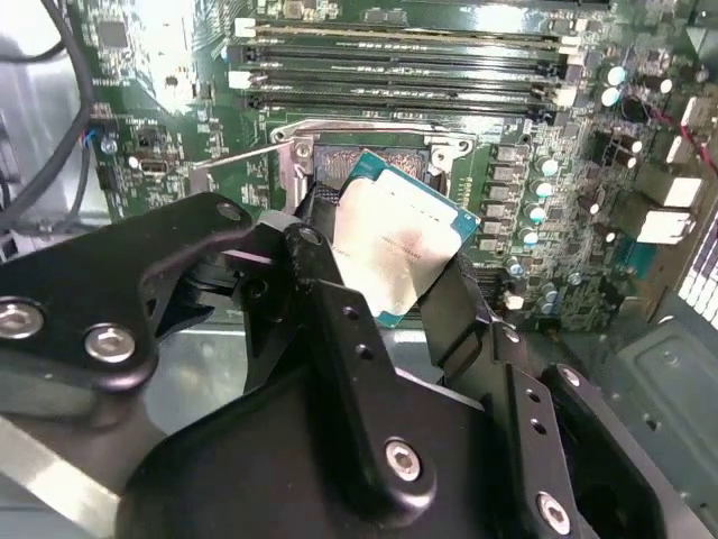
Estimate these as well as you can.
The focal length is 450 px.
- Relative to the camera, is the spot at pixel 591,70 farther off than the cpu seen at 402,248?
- yep
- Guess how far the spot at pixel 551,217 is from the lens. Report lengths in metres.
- 0.253 m
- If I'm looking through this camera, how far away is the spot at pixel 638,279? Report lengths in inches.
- 10.2 in
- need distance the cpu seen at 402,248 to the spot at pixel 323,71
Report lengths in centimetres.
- 11.2 cm
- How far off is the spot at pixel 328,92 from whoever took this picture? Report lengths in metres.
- 0.216 m
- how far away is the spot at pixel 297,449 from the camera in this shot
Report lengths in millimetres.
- 67 mm
